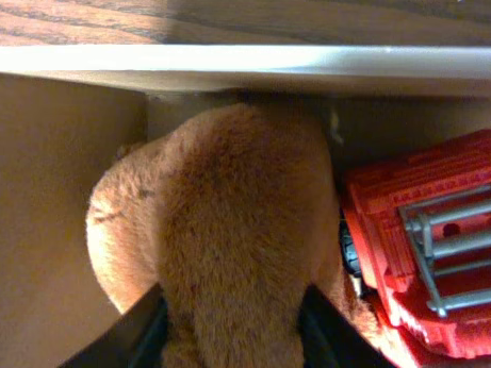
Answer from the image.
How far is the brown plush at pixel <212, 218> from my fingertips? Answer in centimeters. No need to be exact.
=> Roughly 3 centimeters.
